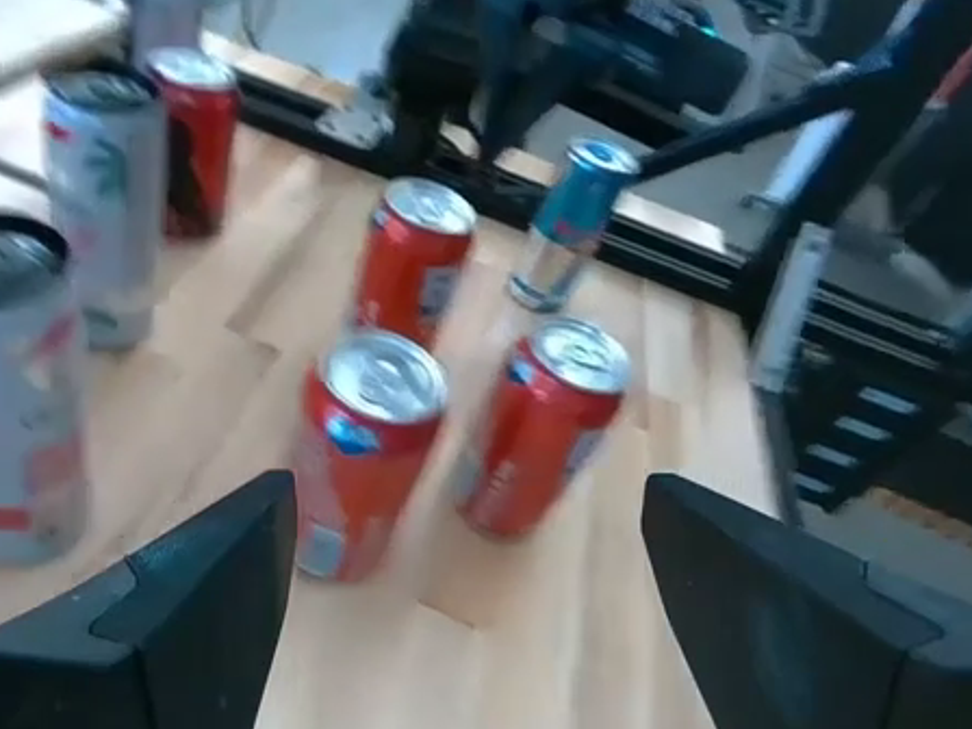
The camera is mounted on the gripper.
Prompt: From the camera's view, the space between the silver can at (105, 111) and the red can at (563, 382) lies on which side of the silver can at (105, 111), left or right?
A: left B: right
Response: B: right

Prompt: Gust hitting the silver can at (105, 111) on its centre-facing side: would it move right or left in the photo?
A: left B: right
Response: A: left

